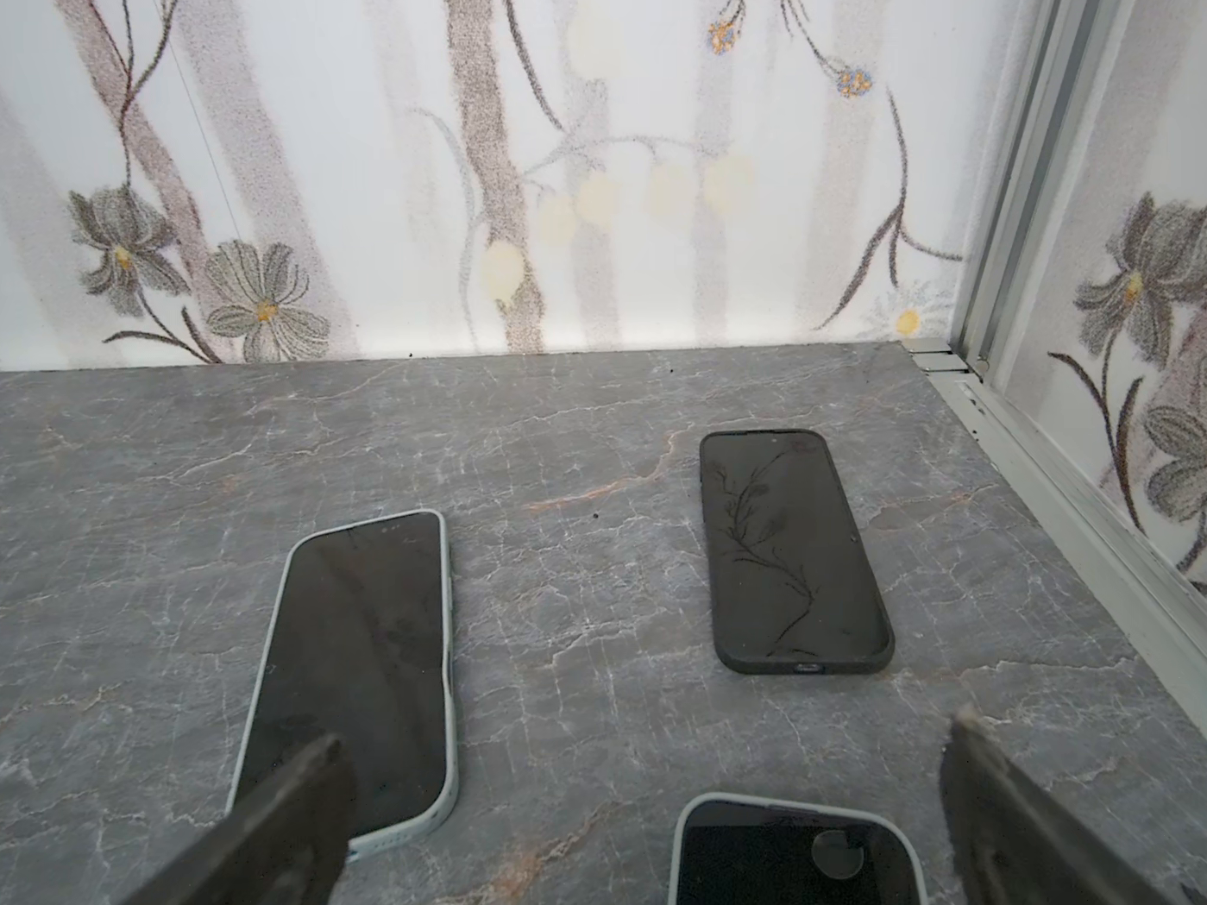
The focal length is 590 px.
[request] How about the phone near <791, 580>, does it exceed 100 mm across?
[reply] Nope.
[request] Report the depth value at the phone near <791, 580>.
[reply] Approximately 266 mm.
